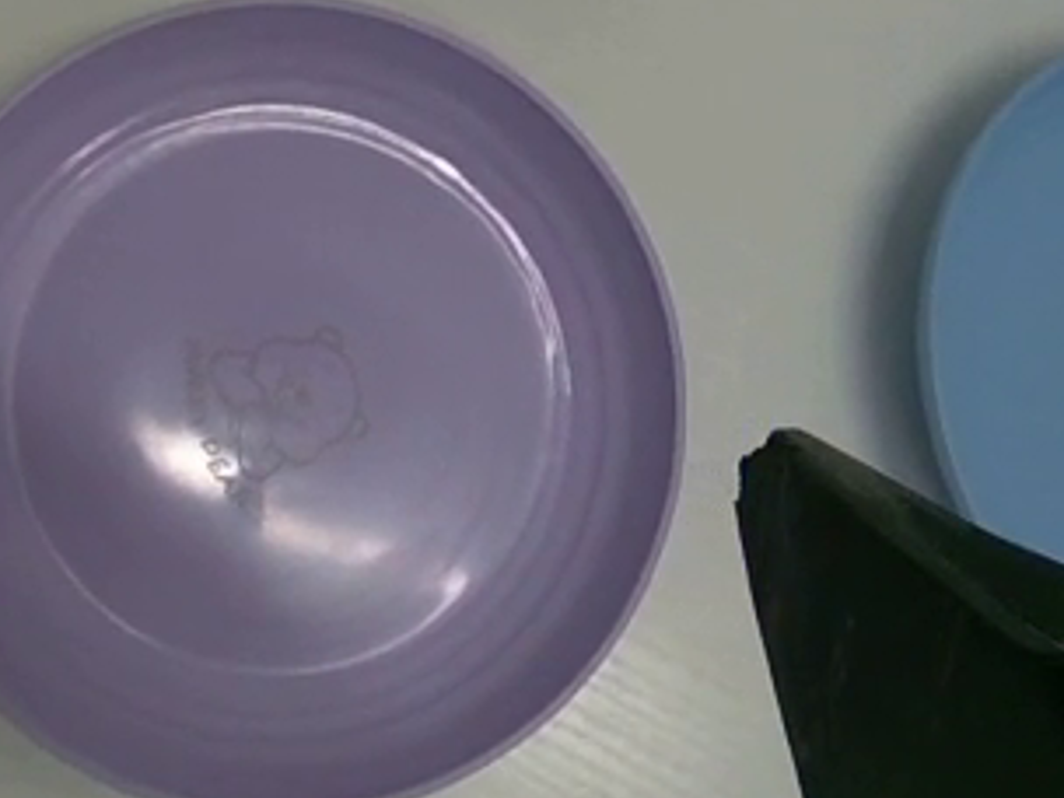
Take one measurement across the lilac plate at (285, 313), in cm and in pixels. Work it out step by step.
Actual size ≈ 20.0 cm
Opposite edges: (161, 22), (418, 792)
Size in pixels = √((418 - 161)² + (792 - 22)²) = 812 px
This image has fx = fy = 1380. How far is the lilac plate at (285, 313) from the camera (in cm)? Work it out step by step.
Distance from the camera = focal length × actual size / size in pixels = 1380 × 20.0 / 812 = 34.0 cm
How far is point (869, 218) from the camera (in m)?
0.402
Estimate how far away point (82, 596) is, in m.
0.337
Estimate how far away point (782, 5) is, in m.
0.407
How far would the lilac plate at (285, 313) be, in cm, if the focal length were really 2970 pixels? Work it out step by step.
Distance from the camera = focal length × actual size / size in pixels = 2970 × 20.0 / 812 = 73.2 cm
